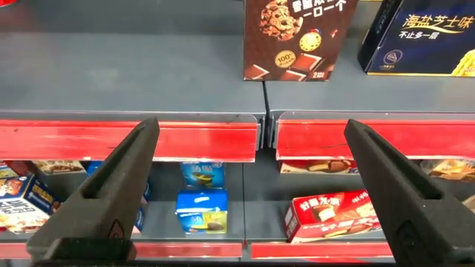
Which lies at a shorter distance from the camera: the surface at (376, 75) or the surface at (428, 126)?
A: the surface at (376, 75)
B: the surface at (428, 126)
B

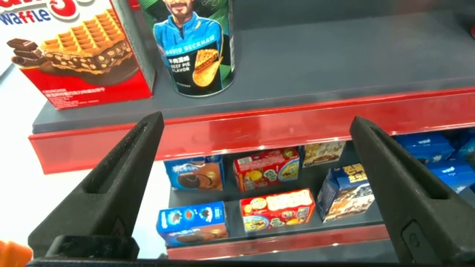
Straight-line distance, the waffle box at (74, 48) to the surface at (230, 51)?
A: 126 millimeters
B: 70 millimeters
A

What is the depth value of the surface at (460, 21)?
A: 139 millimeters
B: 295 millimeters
B

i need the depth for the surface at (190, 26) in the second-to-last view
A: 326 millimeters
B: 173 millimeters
A

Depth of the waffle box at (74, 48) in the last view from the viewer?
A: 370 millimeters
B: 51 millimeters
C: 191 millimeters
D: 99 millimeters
C

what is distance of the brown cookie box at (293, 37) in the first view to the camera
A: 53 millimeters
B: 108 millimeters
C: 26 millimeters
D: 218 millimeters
D

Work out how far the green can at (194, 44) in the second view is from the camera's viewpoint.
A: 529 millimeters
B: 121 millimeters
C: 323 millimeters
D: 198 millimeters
D

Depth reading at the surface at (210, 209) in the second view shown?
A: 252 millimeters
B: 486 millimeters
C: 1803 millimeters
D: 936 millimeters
B

